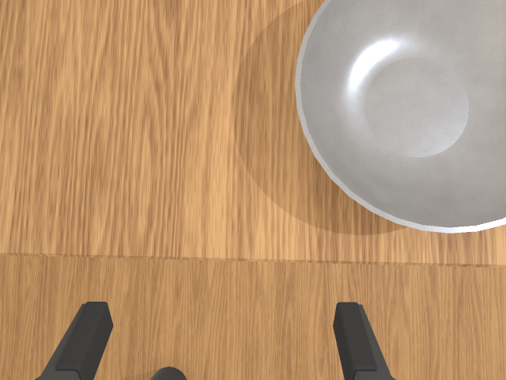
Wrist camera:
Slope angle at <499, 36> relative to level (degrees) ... 43
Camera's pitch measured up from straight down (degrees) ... 7
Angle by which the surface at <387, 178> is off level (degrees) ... 35
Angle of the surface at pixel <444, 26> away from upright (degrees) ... 54
